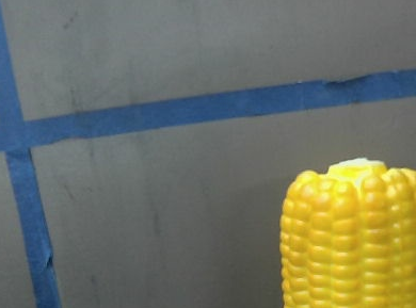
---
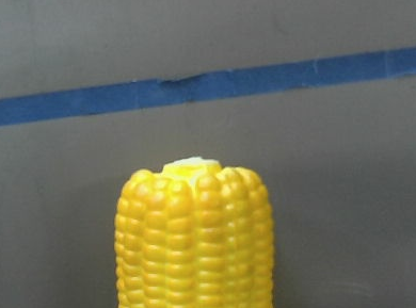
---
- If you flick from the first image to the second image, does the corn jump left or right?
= left
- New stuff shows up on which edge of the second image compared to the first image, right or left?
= right
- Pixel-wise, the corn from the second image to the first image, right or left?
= right
